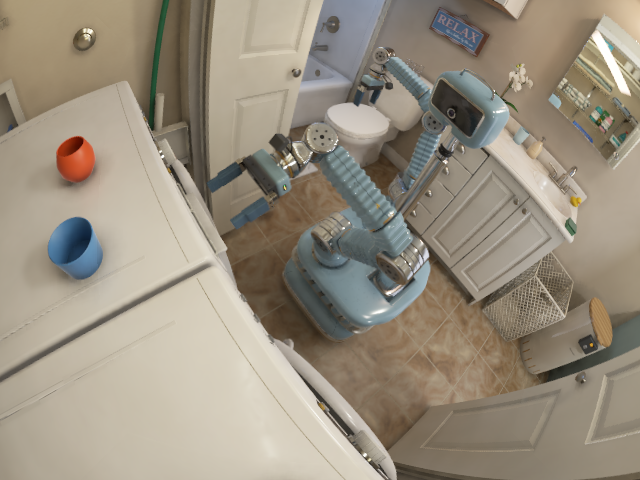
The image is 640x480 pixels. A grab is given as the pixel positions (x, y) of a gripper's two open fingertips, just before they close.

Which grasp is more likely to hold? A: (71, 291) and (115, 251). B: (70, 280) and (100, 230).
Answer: B

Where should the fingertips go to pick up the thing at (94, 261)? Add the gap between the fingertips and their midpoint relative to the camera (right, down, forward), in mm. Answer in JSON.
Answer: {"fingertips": [[58, 271], [98, 231]], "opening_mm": 90, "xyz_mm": [-357, 16, 312]}

